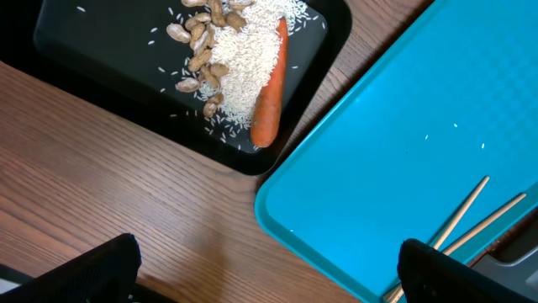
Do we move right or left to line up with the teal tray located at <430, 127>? Right
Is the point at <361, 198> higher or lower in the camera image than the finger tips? Higher
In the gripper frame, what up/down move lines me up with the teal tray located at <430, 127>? Down: 4.3 cm
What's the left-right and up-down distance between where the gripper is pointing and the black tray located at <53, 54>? Left: 20.8 cm and up: 4.2 cm
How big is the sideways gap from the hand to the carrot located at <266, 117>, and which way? Left: 0.3 cm
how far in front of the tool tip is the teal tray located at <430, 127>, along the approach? 23.3 cm
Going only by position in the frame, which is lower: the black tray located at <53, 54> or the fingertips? The fingertips
